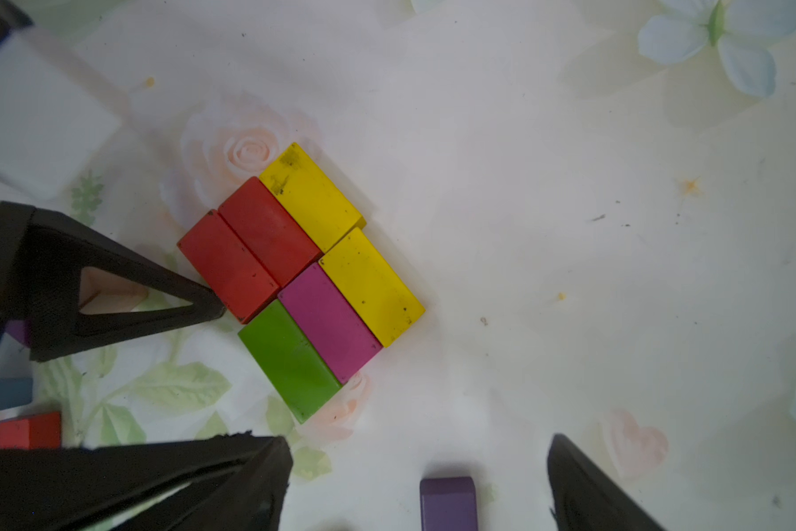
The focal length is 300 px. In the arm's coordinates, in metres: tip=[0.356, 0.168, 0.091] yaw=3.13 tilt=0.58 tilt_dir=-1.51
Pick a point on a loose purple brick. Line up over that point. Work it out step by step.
Loose purple brick: pixel (448, 502)
Spot straight below the gripper: (426, 387)
Offset right in the image ≈ 0.013 m
Offset up in the image ≈ -0.051 m
Image right, in the arm's axes = (cos(yaw), sin(yaw)) = (cos(3.13), sin(3.13)) = (-1.000, 0.012)
Image up, in the arm's axes = (-sin(yaw), cos(yaw)) = (-0.012, -1.000)
Move = offset right * image right + offset up * image up = 0.013 * (-1.000, 0.012) + (-0.051) * (-0.012, -1.000) = (-0.012, 0.051) m
New position = tip + move = (0.356, 0.168) + (-0.012, 0.051) = (0.344, 0.219) m
Length of the move = sqrt((-0.012)^2 + 0.051^2) = 0.052 m
Lined up before moving (within 0.02 m)? 0.052 >= 0.02, so no
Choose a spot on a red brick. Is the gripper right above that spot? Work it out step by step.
Red brick: pixel (227, 265)
Spot straight below the gripper: (426, 387)
Offset right in the image ≈ -0.116 m
Offset up in the image ≈ 0.066 m
Image right, in the arm's axes = (cos(yaw), sin(yaw)) = (cos(3.13), sin(3.13)) = (-1.000, 0.012)
Image up, in the arm's axes = (-sin(yaw), cos(yaw)) = (-0.012, -1.000)
Move = offset right * image right + offset up * image up = -0.116 * (-1.000, 0.012) + 0.066 * (-0.012, -1.000) = (0.115, -0.067) m
New position = tip + move = (0.356, 0.168) + (0.115, -0.067) = (0.471, 0.101) m
Length of the move = sqrt(0.115^2 + (-0.067)^2) = 0.133 m
Lined up (within 0.02 m)? 0.133 >= 0.02, so no
